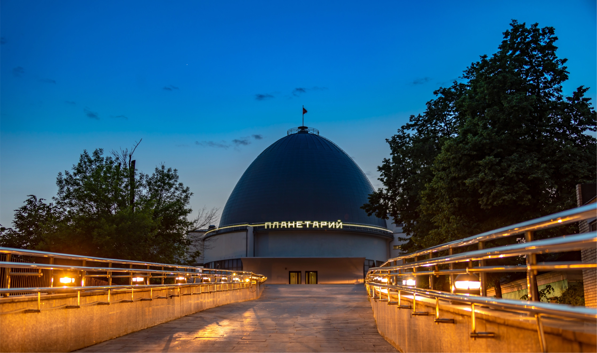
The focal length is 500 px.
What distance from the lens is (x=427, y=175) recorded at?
27.5 metres

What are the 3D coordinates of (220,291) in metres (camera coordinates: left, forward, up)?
(2.95, 19.06, -4.35)

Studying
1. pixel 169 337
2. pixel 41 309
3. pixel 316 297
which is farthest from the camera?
pixel 316 297

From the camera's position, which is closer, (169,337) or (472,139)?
(169,337)

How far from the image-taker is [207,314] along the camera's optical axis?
1510cm

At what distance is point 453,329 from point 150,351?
5.26 m

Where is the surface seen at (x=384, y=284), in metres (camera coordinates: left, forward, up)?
(-1.94, 11.31, -2.44)

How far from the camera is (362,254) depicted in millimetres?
61031

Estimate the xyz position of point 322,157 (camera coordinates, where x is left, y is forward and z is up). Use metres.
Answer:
(-3.12, 66.81, 2.47)

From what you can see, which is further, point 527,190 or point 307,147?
point 307,147

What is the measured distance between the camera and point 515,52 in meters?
24.0

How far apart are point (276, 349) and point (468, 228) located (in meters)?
15.8

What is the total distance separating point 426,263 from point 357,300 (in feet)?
56.8

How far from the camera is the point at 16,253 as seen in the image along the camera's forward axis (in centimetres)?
679

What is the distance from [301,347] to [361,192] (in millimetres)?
57389

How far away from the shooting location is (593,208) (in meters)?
2.85

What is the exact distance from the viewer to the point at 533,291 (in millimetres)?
3945

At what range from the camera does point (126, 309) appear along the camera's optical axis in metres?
10.4

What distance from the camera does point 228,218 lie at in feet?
212

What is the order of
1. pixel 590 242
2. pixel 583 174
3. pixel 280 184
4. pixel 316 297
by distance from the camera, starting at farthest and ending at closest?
1. pixel 280 184
2. pixel 316 297
3. pixel 583 174
4. pixel 590 242

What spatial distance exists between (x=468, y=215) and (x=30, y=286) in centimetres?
1776

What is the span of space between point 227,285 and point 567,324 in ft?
61.4

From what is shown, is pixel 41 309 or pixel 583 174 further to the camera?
pixel 583 174
